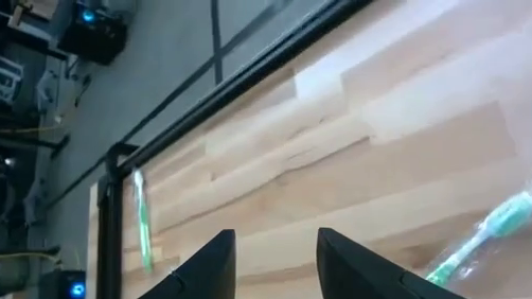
If the toothbrush at 509,216 and the black frame rail at 289,49 are sorted by x with reverse=False, which ends up last, the toothbrush at 509,216 or the black frame rail at 289,49? Answer: The toothbrush
Treating the image as a 2D array with row 0 at the bottom, is the black frame rail at 289,49 in a higher-numbered row than the toothbrush at 509,216? Answer: Yes
If the camera pans right, will the toothbrush at 509,216 drift toward the middle of the frame? Answer: Yes
